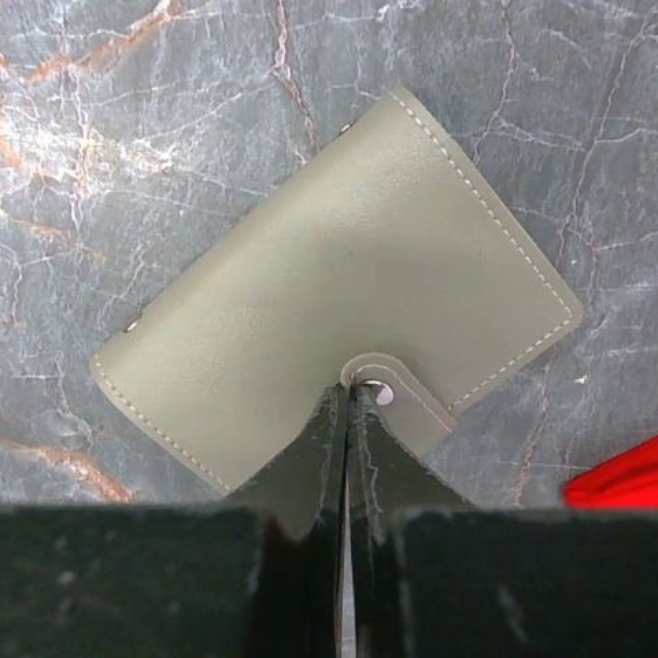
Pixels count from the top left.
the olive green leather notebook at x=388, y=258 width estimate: 10.3 centimeters
